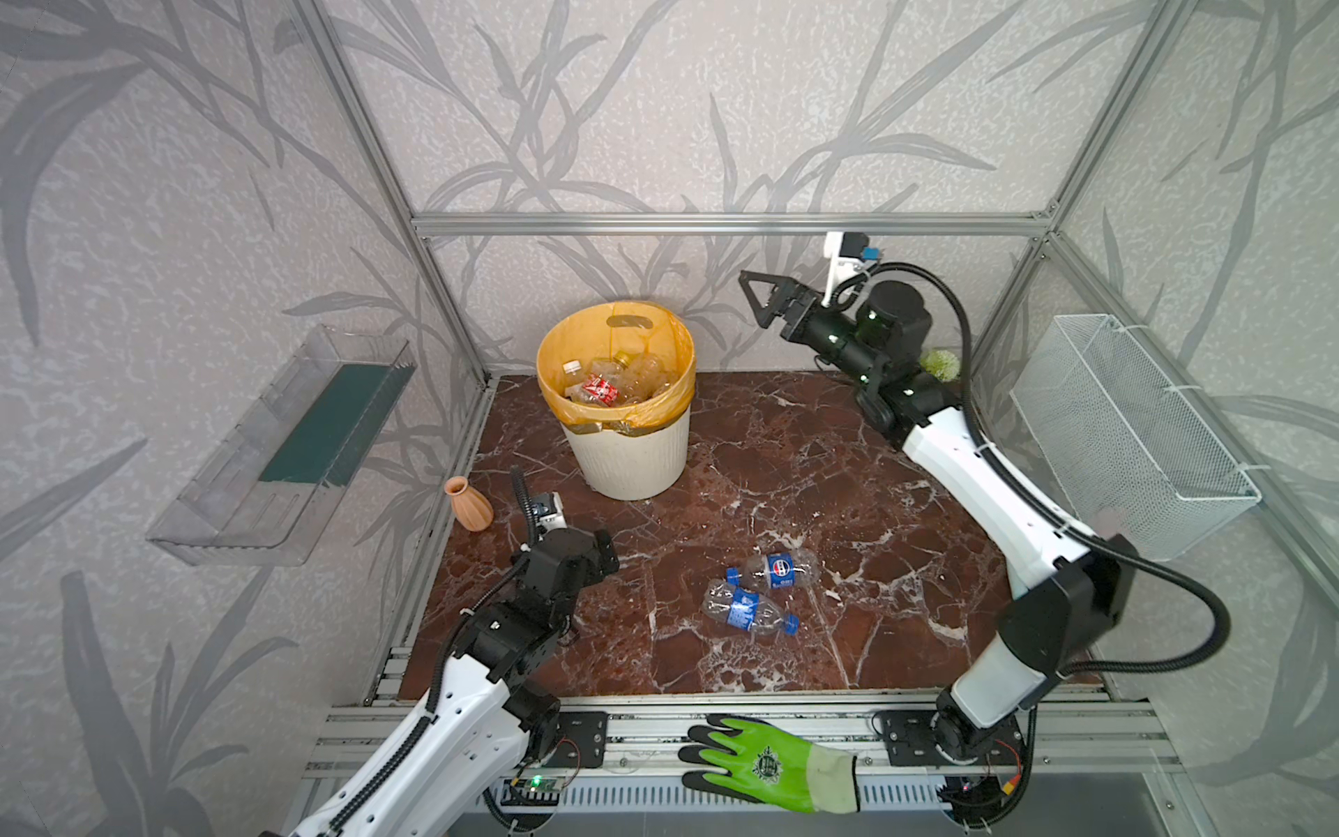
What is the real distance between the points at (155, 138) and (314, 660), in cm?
68.1
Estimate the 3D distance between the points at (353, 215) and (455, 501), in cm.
49.8
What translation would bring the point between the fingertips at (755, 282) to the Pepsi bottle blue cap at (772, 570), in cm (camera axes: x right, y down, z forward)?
4.7, 43.5, 18.6
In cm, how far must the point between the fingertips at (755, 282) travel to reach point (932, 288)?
21.7
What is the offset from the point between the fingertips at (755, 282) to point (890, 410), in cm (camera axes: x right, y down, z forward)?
13.4, 17.1, -12.1
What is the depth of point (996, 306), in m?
1.12
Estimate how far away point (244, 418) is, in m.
0.64
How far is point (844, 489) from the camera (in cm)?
102.9
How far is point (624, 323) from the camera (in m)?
0.97
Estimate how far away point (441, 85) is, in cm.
79.7
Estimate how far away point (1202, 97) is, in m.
0.70
